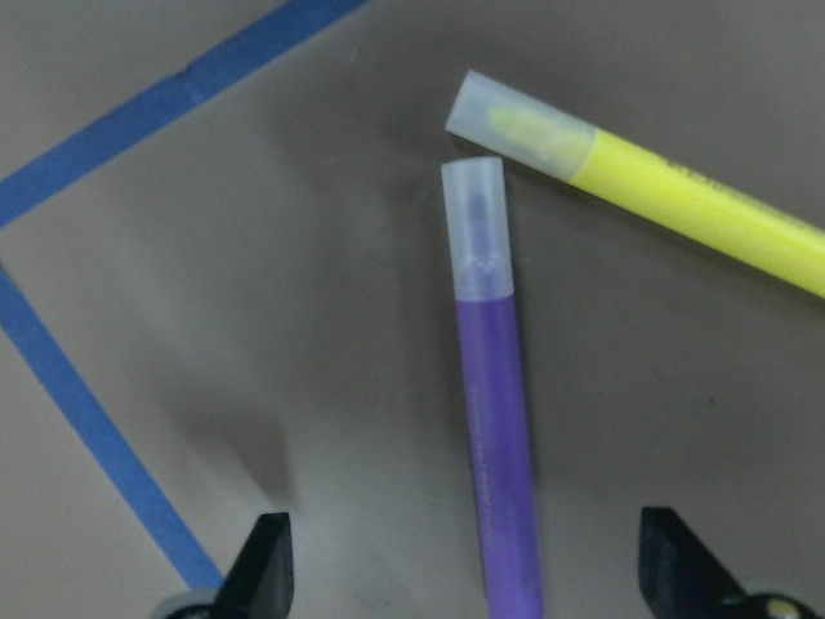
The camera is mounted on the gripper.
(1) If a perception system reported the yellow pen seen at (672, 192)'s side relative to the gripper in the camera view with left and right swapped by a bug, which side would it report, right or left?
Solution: left
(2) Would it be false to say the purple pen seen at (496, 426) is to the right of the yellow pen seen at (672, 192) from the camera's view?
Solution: yes
